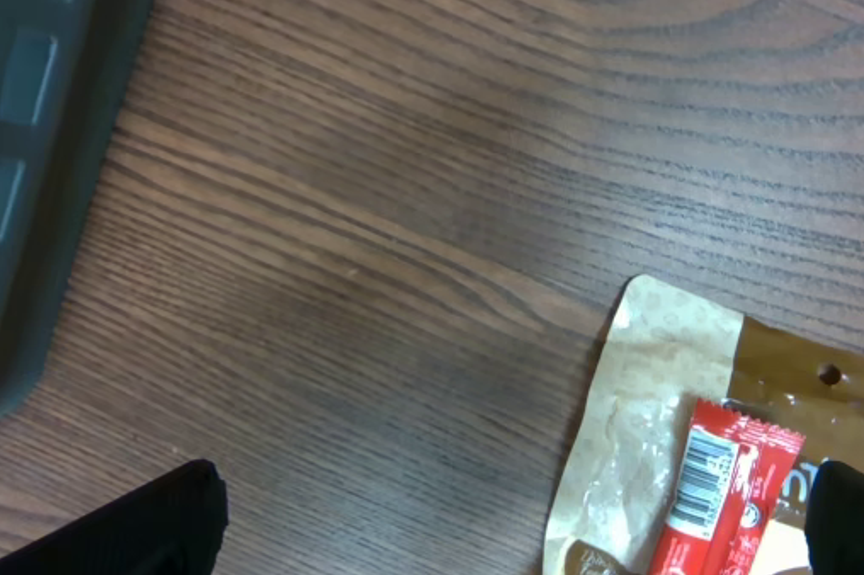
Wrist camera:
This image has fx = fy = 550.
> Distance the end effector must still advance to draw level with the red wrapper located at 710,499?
57 mm.
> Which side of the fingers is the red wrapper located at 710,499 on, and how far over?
64 mm right.
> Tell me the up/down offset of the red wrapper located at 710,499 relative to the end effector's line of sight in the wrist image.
61 mm down.
